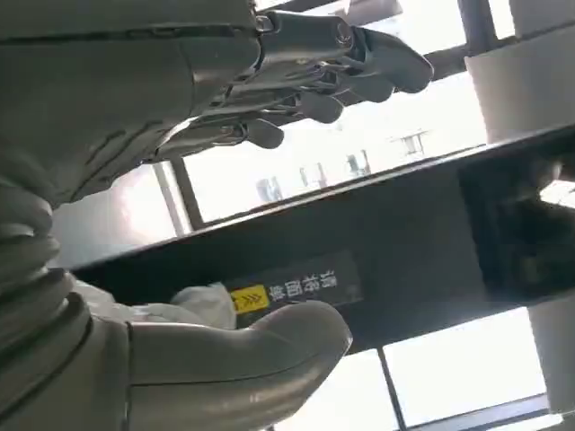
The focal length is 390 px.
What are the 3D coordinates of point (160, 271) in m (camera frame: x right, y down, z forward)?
(-0.103, 0.046, 0.325)

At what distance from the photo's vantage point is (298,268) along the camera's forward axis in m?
0.312

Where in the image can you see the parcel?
(194, 306)

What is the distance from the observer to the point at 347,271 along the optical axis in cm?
30.9

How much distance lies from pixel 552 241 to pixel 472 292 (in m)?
0.079

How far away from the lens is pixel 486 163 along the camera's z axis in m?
0.301

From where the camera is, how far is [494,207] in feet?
0.983

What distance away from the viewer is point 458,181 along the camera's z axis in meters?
0.302

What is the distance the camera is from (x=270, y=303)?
1.034 ft

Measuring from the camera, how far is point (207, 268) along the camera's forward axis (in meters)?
0.320

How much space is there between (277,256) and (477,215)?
0.543 feet

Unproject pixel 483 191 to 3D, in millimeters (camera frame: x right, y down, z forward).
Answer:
(159, -19, 301)

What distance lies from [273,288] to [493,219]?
0.187 meters

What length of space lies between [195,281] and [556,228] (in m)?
0.298

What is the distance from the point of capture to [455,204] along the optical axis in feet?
0.991
